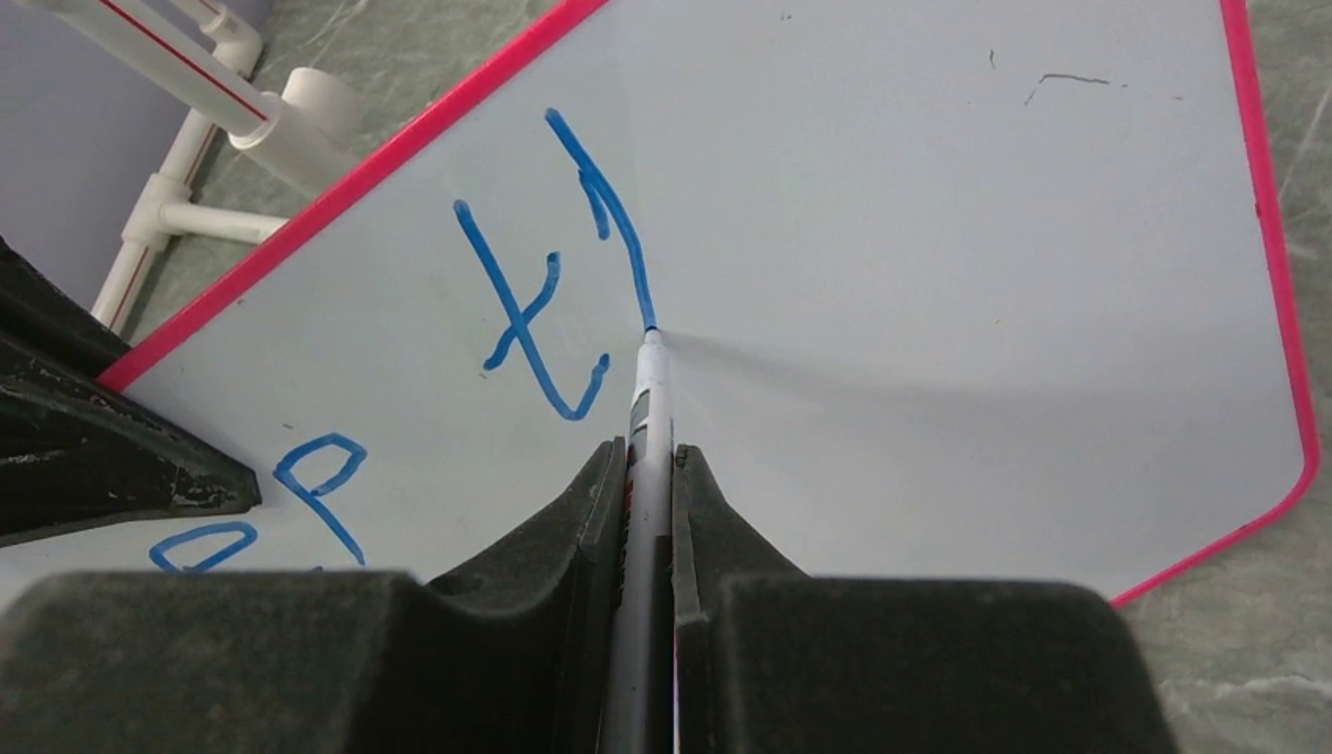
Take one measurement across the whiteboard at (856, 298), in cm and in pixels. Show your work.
Actual span: about 31.1 cm
Edge pixels: (200, 298), (1291, 298)
Span in pixels = 1291 - 200 = 1091 px
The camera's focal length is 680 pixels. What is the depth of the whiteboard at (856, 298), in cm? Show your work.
Depth = focal length * actual span / span in pixels = 680 * 31.1 / 1091 = 19.4 cm
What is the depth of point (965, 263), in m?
0.19
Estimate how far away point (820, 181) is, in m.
0.17
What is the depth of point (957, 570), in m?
0.25
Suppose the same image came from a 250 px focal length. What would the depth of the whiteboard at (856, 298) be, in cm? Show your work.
Depth = focal length * actual span / span in pixels = 250 * 31.1 / 1091 = 7.1 cm
